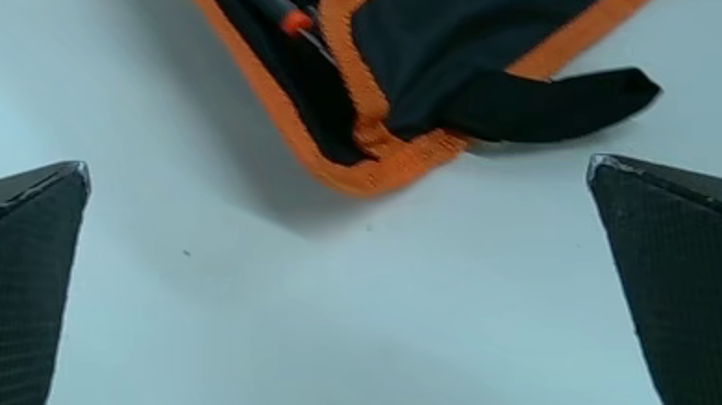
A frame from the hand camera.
[request] Please, the length of the black strap at column 497, row 104? (Unit: centimeters)
[reply] 5.6 centimeters
[request] From this photo, how wide is the black strap at column 497, row 104? (Unit: centimeters)
[reply] 1.6 centimeters
[request] depth of the black strap at column 497, row 104
(Unit: centimeters)
[reply] 19.7 centimeters
